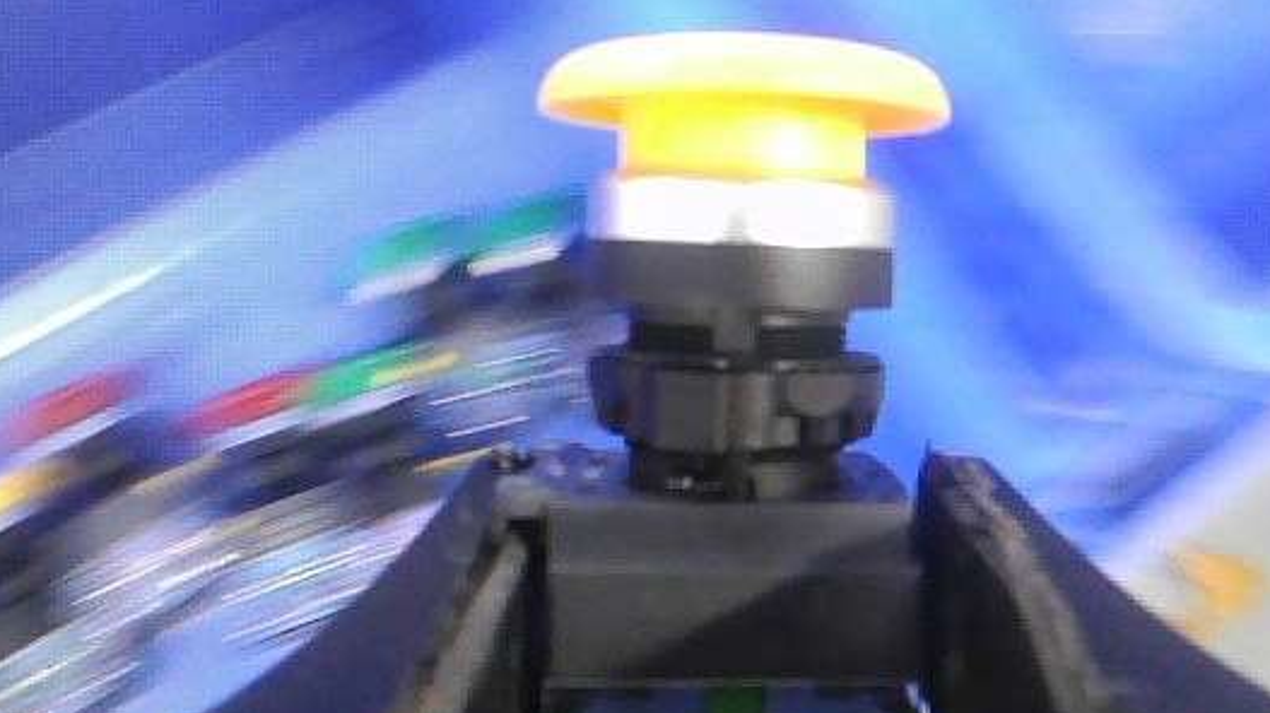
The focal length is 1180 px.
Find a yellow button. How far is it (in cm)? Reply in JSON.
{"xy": [731, 104], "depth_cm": 10.3}
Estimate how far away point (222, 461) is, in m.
0.36
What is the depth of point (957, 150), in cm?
29.7
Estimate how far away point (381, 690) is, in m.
0.07
